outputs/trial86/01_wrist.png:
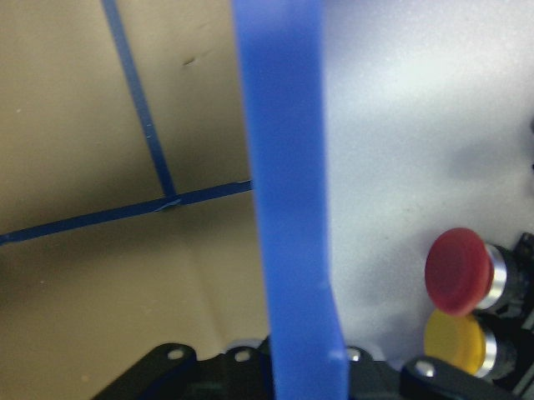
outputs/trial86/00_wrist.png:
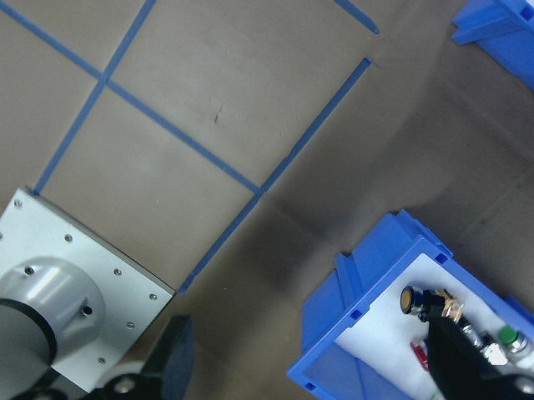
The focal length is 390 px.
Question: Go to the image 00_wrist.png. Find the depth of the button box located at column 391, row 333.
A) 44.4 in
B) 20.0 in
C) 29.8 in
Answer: B) 20.0 in

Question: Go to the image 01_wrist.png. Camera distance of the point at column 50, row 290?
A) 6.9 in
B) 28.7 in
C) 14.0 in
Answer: C) 14.0 in

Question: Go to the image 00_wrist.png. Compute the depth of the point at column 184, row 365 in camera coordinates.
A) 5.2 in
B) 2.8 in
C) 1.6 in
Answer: A) 5.2 in

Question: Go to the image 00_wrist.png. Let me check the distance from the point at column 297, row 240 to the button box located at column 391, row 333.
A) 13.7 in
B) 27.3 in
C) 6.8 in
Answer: C) 6.8 in

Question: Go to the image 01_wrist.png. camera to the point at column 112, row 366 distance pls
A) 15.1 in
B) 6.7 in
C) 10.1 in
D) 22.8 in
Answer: A) 15.1 in

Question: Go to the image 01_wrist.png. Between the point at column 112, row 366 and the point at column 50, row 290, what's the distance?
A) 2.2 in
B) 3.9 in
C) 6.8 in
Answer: B) 3.9 in

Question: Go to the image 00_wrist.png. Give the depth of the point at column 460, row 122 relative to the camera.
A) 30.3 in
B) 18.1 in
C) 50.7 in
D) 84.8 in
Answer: B) 18.1 in

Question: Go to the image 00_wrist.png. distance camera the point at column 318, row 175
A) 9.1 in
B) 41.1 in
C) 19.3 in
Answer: C) 19.3 in

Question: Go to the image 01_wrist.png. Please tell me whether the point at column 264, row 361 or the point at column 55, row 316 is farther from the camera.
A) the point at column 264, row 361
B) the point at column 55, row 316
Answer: B) the point at column 55, row 316

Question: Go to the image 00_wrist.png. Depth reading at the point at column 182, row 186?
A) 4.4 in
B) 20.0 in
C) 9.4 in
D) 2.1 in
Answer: B) 20.0 in

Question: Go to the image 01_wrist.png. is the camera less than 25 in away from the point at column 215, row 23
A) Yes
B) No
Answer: A) Yes

